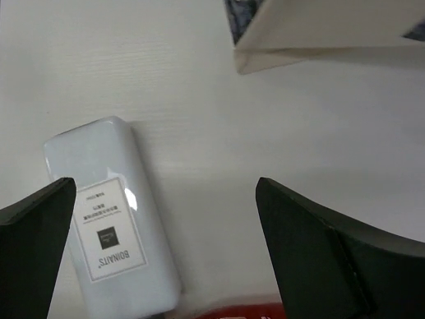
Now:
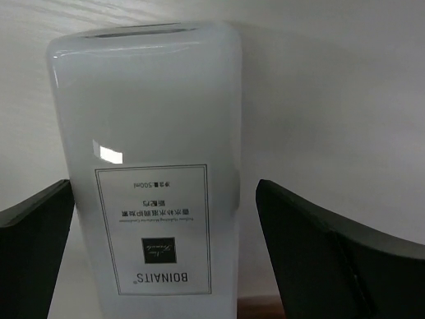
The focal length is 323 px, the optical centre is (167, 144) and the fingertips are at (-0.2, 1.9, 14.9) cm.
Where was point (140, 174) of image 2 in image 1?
[88, 192]
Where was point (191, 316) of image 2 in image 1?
[140, 288]
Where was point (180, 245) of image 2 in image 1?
[118, 231]
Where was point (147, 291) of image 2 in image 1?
[108, 272]
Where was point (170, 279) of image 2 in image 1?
[119, 258]
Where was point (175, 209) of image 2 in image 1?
[110, 207]
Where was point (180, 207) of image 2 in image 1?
[112, 205]
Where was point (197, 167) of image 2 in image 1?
[114, 180]
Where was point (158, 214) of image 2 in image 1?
[102, 213]
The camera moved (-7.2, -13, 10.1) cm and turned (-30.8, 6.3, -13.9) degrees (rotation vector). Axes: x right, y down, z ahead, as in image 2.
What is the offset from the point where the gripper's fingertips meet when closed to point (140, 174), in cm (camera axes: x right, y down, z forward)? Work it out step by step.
Match in image 1: (88, 192)
Lens distortion: small
Corrected for the turn = (88, 192) rotated by (30.8, -6.3, 13.9) degrees = (52, -18)
Disparity in y = -18 - 174 = -192 px
Pixels from centre = -18 - 144 = -162 px
Depth = (focal length × move down - pixels from centre × move ahead) / disparity = (323 × (-13) - (-162) × 10.1) / (-192) = (-4199 - (-1636.2)) / (-192) = -2562.8 / (-192) = 13.3 cm
Right of the camera = (x - centre x) × depth / focal length = (140 - 167) × 13.3 / 323 = -1.1 cm
Down from the camera = (y - centre y) × depth / focal length = (174 - 144) × 13.3 / 323 = 1.2 cm
Offset = (right, down, depth) - fingertips = (-1.1, 1.2, 13.3) - (-0.2, 1.9, 14.9) = (-0.9, -0.7, -1.6) cm
Between the fingers? maybe
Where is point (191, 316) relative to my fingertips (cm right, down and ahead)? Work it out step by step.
Match in image 1: (140, 288)
Lens distortion: small
Corrected for the turn = (140, 288) rotated by (30.8, -6.3, 13.9) degrees = (95, 94)
Disparity in y = 94 - 316 = -222 px
Pixels from centre = 94 - 144 = -50 px
Depth = (focal length × move down - pixels from centre × move ahead) / disparity = (323 × (-13) - (-50) × 10.1) / (-222) = (-4199 - (-505)) / (-222) = -3694 / (-222) = 16.6 cm
Right of the camera = (x - centre x) × depth / focal length = (191 - 167) × 16.6 / 323 = 1.2 cm
Down from the camera = (y - centre y) × depth / focal length = (316 - 144) × 16.6 / 323 = 8.8 cm
Offset = (right, down, depth) - fingertips = (1.2, 8.8, 16.6) - (-0.2, 1.9, 14.9) = (1.4, 6.9, 1.7) cm
Between the fingers? no
